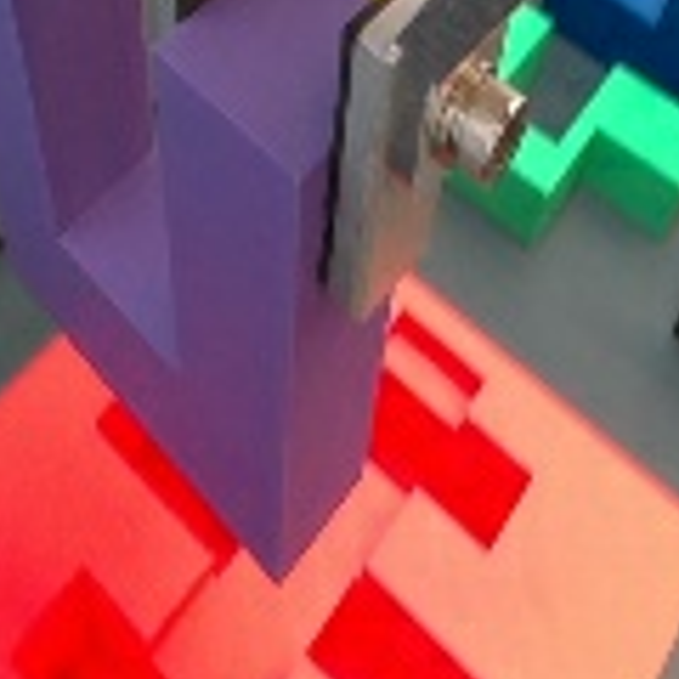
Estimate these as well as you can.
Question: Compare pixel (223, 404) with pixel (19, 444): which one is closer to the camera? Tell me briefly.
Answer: It's pixel (223, 404).

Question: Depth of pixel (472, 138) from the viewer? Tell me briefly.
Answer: That's 120 mm.

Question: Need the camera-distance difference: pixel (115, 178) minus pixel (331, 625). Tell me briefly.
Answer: My estimate is -130 mm.

